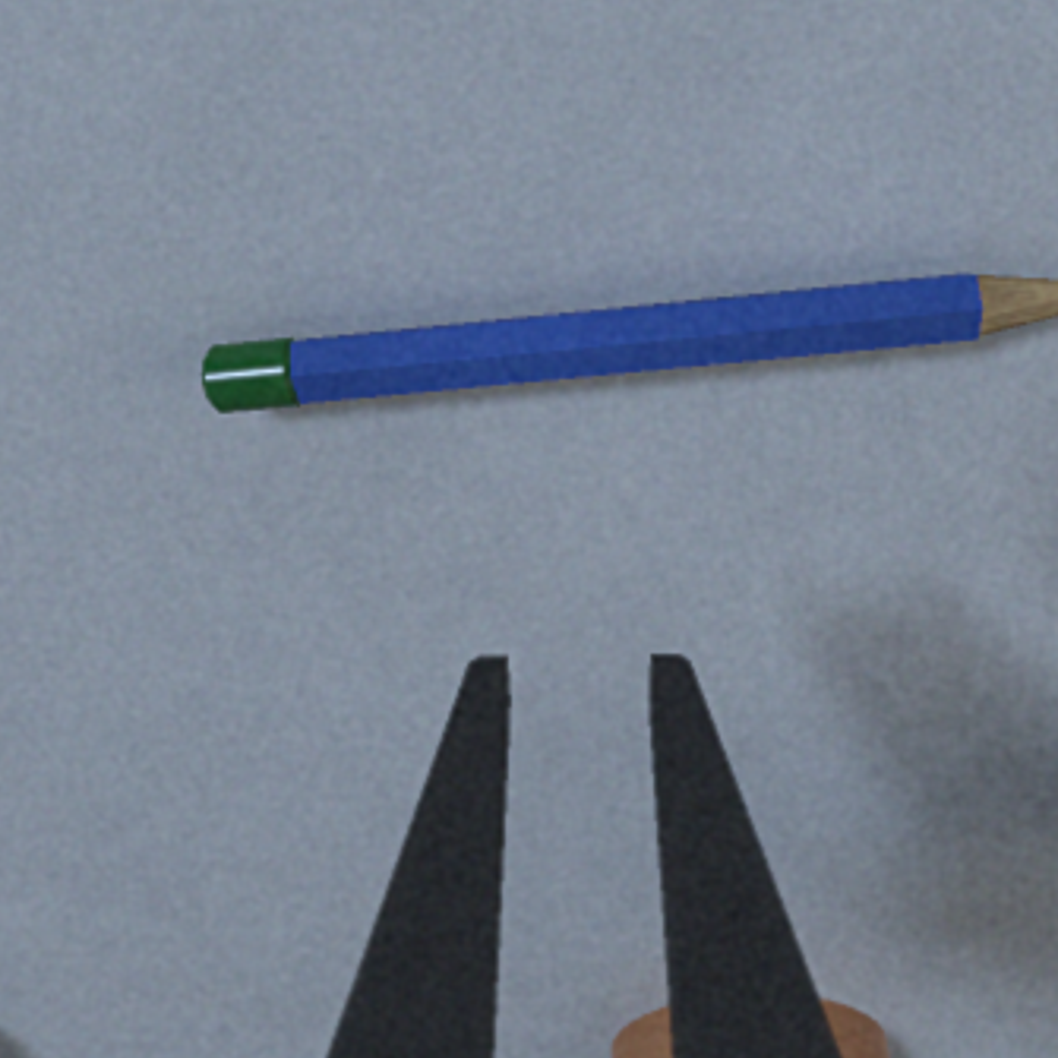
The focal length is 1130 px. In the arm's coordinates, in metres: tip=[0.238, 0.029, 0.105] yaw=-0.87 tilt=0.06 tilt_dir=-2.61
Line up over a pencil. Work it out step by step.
Pencil: at (639, 339)
Going straight down, the gripper lands at: (580, 243)
Offset right in the image ≈ 0.008 m
Offset up in the image ≈ -0.011 m
Image right, in the arm's axes = (cos(yaw), sin(yaw)) = (cos(-0.87), sin(-0.87)) = (0.645, -0.764)
Image up, in the arm's axes = (-sin(yaw), cos(yaw)) = (0.764, 0.645)
Move = offset right · image right + offset up · image up = 0.008 · (0.645, -0.764) + (-0.011) · (0.764, 0.645) = (-0.003, -0.013) m
Goal = tip + move = (0.238, 0.029) + (-0.003, -0.013) = (0.235, 0.016) m
Length of the move = √((-0.003)² + (-0.013)²) = 0.013 m
Lined up to begin with (within 0.02 m)? 0.013 < 0.02, so yes
